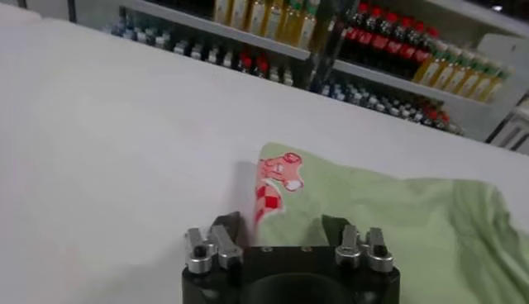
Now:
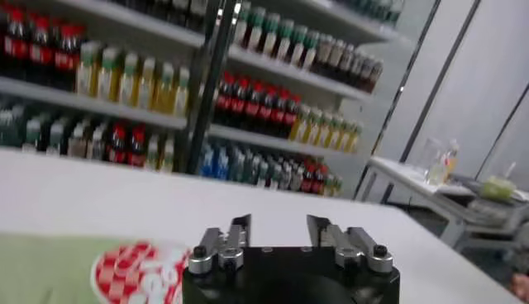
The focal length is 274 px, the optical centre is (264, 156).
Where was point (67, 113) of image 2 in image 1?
[200, 41]
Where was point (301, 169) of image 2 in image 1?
[419, 115]
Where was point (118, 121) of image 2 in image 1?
[244, 50]
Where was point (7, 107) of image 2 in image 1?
[158, 34]
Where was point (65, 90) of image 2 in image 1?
[205, 15]
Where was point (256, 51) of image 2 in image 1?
out of view
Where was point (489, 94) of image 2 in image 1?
out of view
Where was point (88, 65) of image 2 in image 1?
out of view
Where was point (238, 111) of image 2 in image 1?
[364, 44]
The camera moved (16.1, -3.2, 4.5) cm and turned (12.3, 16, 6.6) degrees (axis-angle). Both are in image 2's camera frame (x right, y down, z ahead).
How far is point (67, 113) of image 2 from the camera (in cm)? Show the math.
Match in image 1: (200, 41)
Lens distortion: small
With the camera's turn undone = (200, 41) rotated by (-12.3, -16, -6.6) degrees = (108, 109)
Shift in x = 108 − 67 = 41 px
Pixels from centre = 108 − 264 = -156 px
Depth = (focal length × move right − pixels from centre × move ahead) ÷ shift = (274 × 16.1 − (-156) × 4.5) ÷ 41 = (4411.4 − (-702)) ÷ 41 = 5113.4 ÷ 41 = 124.7 cm
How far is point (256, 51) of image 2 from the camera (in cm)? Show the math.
Match in image 1: out of view, so can't triangulate
Depth by eye ≈ 126.7 cm
